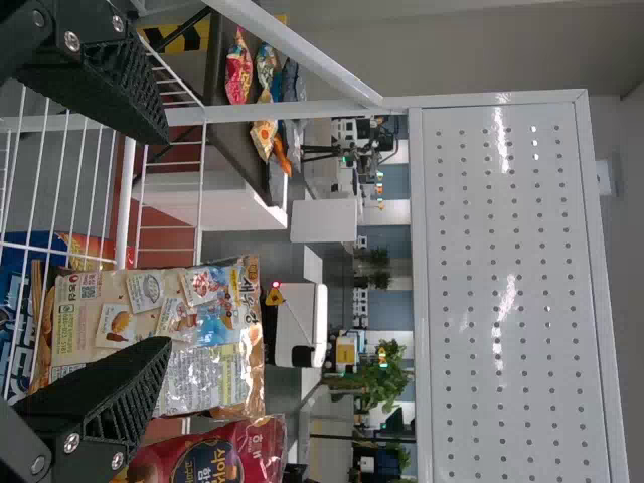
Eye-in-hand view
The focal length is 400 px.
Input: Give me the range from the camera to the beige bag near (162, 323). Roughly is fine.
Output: 37 cm
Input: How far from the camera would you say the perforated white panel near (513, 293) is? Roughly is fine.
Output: 41 cm
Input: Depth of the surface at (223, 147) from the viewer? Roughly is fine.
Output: 126 cm
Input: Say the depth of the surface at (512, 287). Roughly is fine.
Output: 41 cm
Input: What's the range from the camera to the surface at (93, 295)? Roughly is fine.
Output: 36 cm
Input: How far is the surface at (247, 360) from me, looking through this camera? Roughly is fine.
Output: 41 cm
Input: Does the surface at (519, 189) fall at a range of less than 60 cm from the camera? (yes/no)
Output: yes
